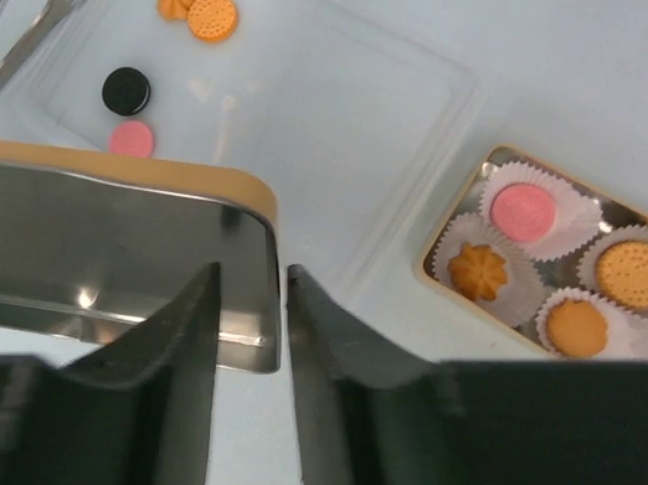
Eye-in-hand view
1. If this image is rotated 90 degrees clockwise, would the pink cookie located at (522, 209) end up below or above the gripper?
below
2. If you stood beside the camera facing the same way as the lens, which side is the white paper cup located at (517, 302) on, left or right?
right
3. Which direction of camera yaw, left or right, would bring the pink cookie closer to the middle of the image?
right
